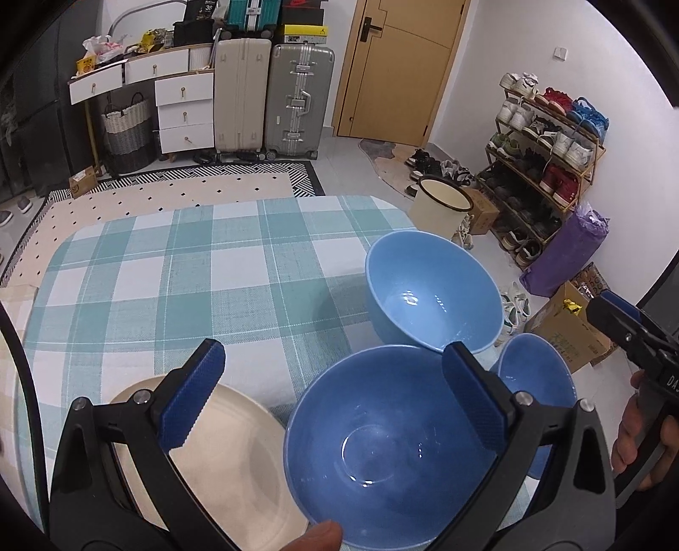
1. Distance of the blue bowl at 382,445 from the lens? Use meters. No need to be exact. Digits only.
0.24
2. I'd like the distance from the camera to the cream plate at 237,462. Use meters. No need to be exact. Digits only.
0.20
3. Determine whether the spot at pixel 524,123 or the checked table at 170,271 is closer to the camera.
checked table at 170,271
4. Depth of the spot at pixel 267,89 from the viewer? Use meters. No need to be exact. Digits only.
1.42
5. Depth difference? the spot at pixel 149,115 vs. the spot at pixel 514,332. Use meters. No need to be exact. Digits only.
0.36
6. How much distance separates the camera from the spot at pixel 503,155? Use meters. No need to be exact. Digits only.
1.41
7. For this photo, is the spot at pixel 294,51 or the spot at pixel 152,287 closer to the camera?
spot at pixel 152,287
